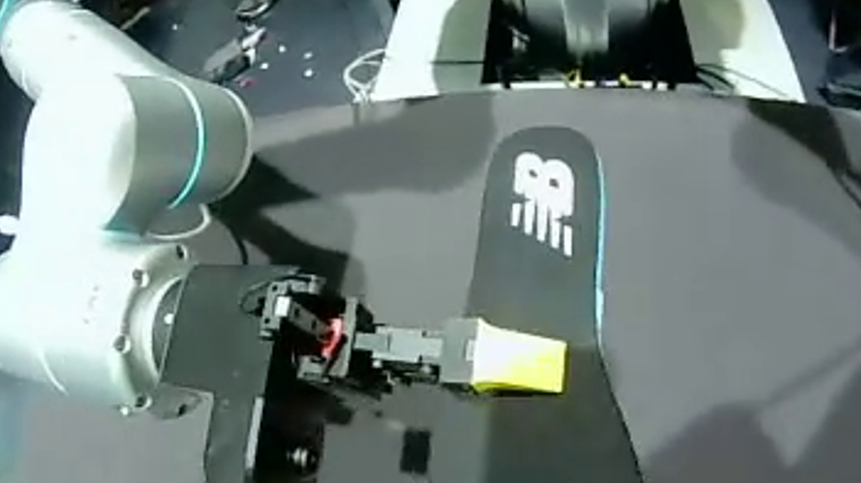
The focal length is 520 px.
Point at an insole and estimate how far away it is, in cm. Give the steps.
Pixel: (533, 476)
Endpoints: (440, 416), (613, 400)
Size in pixels = sqrt((613 - 440)^2 + (416 - 400)^2) = 174 px
Real size: about 7.2 cm
Distance = focal length * real size / size in pixels = 520 * 7.2 / 174 = 21.5 cm
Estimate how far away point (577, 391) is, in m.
0.209
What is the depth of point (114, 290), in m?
0.223
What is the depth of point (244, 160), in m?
0.356
